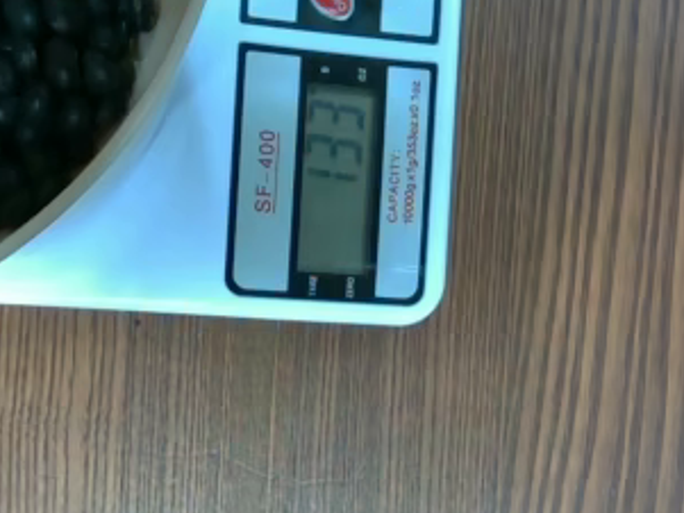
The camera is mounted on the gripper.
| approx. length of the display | 0.05 m |
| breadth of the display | 0.02 m |
